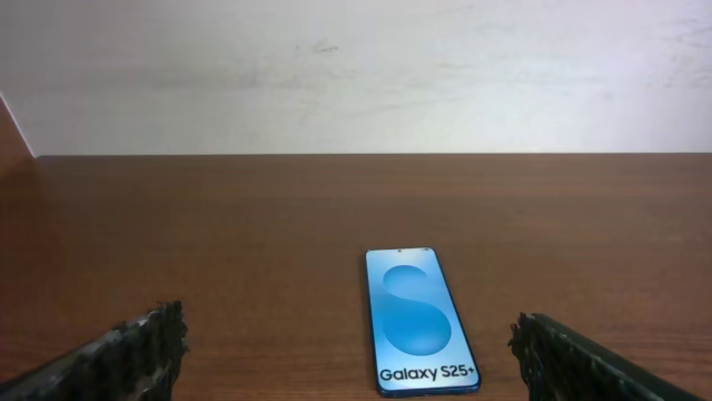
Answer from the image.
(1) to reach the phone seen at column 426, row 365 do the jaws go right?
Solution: Yes.
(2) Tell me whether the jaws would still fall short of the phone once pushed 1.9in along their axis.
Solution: Yes.
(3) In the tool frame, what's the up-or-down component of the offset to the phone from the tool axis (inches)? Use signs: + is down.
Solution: 6.2
